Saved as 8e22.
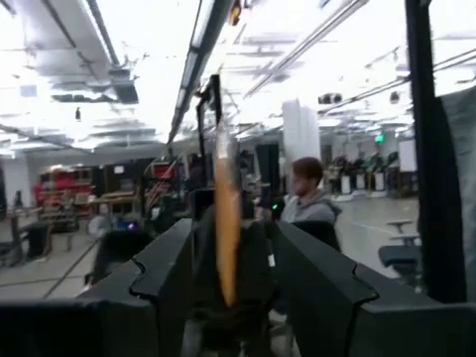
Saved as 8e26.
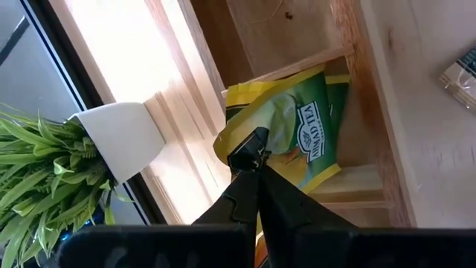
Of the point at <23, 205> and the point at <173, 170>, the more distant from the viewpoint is the point at <173, 170>.
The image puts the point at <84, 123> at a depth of 0.2 m.
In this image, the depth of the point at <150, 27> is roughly 0.2 m.
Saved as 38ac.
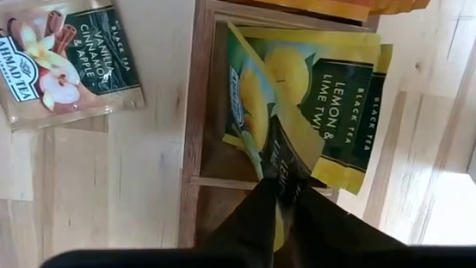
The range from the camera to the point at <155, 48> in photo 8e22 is 3.5 m.
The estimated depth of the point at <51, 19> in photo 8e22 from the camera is 2.9 m.
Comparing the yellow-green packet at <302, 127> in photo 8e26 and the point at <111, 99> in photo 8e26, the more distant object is the point at <111, 99> in photo 8e26.
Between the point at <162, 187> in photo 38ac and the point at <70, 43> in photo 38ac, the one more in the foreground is the point at <70, 43> in photo 38ac.
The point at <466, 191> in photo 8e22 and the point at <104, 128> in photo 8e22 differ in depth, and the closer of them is the point at <466, 191> in photo 8e22.
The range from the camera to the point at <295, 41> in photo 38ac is 0.1 m.
